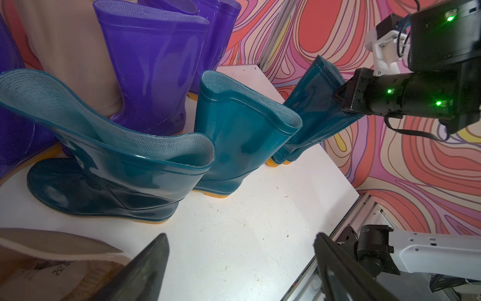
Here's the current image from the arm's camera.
To centre the end teal boot at (129, 173) in a zoomed-in view, which direction should the image itself be dragged, left or right?
right
Sorting the end teal boot at (129, 173) and the dark teal rubber boot at (249, 124) by pixel x in descending order, which comes first, the end teal boot at (129, 173) or the dark teal rubber boot at (249, 124)?
the dark teal rubber boot
If the camera's near clipping plane were pushed steadily outward, which of the end teal boot at (129, 173) or the dark teal rubber boot at (249, 124) would get clipped first?
the end teal boot
If two balls were rolled at equal speed straight from the camera, one to the end teal boot at (129, 173) and one to the dark teal rubber boot at (249, 124), which object would be hit later, the end teal boot at (129, 173) or the dark teal rubber boot at (249, 124)?
the dark teal rubber boot
